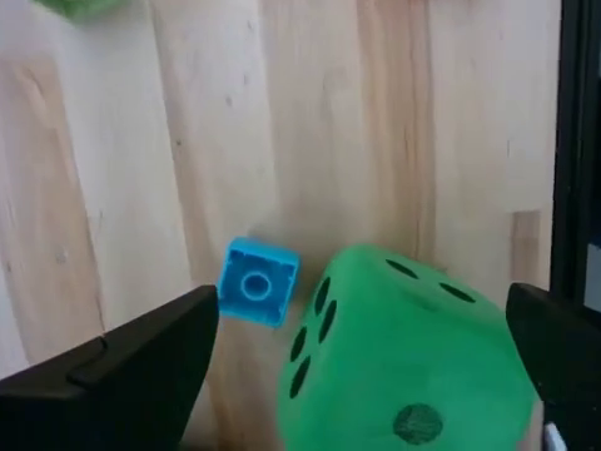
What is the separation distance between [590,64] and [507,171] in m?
0.063

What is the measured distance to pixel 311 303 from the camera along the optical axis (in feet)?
0.625

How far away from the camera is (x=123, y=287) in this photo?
204 millimetres

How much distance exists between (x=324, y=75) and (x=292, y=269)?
0.090 m

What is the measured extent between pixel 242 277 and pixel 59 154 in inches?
3.96

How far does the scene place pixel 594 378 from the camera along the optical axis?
72mm

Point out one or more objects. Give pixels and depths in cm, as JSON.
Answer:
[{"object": "small blue brick", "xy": [257, 282], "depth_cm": 18.3}, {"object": "green die", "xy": [407, 357], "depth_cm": 13.1}]

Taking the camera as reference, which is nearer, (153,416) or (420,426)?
(153,416)

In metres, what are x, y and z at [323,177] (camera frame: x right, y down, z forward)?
(0.011, -0.023, 0.195)

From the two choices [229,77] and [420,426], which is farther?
[229,77]

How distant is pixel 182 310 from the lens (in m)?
0.090

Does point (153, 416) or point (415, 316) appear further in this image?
point (415, 316)

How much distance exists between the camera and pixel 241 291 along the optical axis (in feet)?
0.603

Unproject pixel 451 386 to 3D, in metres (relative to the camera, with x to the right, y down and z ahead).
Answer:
(0.051, 0.054, 0.132)

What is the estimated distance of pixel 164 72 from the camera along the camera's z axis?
0.185 m

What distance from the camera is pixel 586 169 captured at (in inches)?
7.73

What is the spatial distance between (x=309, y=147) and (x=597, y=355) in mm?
145

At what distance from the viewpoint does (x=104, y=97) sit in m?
0.187
